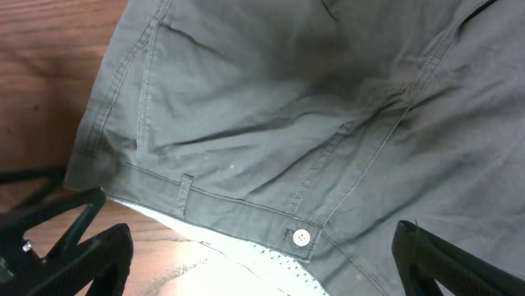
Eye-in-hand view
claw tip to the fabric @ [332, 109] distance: 7.1 in
